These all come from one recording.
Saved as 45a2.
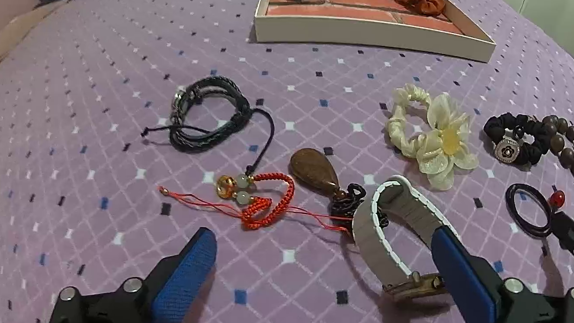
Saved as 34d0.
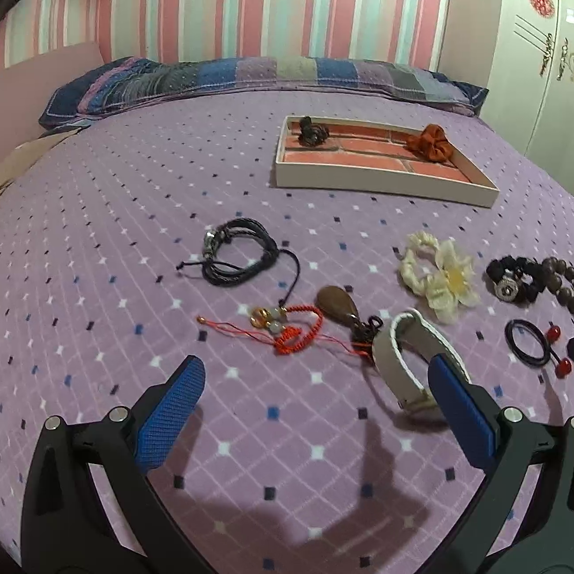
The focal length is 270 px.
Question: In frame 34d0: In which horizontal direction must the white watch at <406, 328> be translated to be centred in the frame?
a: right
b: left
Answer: b

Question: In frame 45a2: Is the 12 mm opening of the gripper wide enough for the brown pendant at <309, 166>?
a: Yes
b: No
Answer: b

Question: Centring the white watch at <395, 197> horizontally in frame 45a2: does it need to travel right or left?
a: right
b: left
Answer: b

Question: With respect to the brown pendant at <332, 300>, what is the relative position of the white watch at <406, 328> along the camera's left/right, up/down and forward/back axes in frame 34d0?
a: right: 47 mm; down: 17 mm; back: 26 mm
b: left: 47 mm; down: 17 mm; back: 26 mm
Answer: a

